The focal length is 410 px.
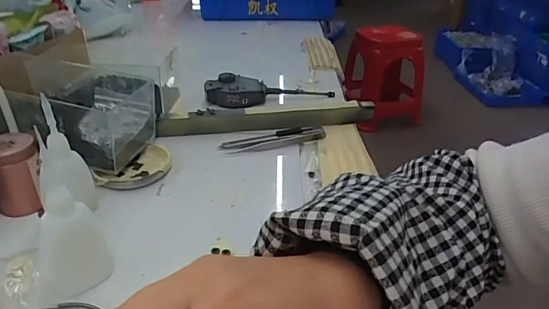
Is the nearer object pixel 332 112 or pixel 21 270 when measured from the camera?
pixel 21 270

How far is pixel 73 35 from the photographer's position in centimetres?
61.6

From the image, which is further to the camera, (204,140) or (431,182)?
(204,140)

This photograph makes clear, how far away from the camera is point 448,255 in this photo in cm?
23.8

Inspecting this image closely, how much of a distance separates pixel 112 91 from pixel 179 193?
0.15 meters

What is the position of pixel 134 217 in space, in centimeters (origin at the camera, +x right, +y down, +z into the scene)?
(-13.8, 6.1, 40.6)

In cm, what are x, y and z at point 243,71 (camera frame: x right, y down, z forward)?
(-9.9, -26.8, 133.6)

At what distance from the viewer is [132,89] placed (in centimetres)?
46.4

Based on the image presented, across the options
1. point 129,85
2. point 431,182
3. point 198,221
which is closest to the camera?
point 431,182

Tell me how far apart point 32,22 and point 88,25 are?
0.32 m

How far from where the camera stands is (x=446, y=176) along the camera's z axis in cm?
32.2

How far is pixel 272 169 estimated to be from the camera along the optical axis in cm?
45.8

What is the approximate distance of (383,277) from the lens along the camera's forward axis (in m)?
0.18

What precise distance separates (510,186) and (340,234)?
6.74 inches

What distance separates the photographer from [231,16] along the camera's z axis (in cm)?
107.0

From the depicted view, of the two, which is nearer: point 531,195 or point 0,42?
point 531,195

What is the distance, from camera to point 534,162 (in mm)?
297

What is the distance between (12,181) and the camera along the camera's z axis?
364 millimetres

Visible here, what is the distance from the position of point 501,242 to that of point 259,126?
1.014 ft

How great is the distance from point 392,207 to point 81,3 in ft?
2.76

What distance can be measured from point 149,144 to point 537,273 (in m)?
0.39

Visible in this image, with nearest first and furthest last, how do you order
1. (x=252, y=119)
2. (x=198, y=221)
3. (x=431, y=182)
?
(x=431, y=182) < (x=198, y=221) < (x=252, y=119)

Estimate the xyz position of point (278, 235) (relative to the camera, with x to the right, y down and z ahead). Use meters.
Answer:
(0.002, 0.043, 0.222)
